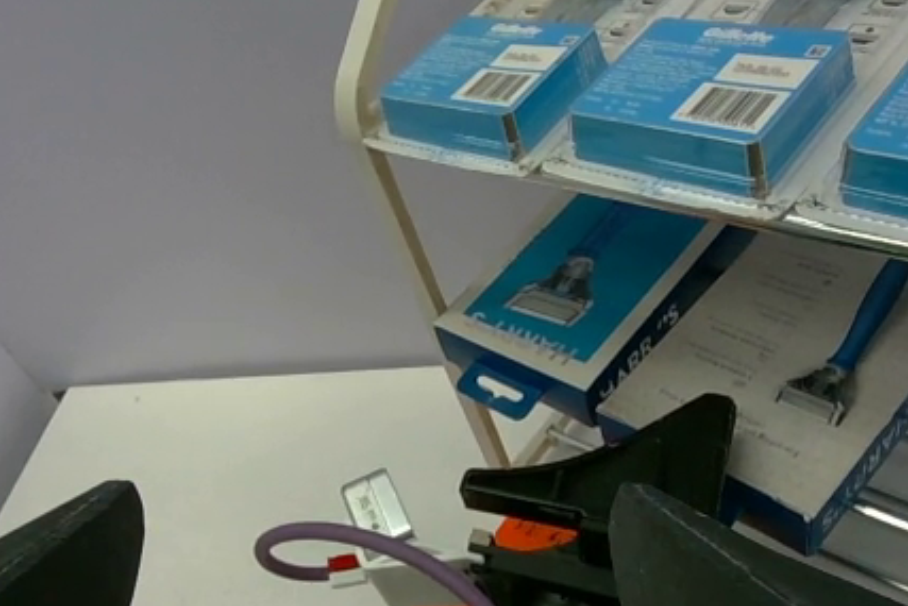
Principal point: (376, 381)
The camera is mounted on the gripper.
Output the position of the blue boxed pack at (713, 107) relative to the camera: x, y, z in inches, axes x right, y down, z forward. Answer: [4.8, -3.9, 11.9]
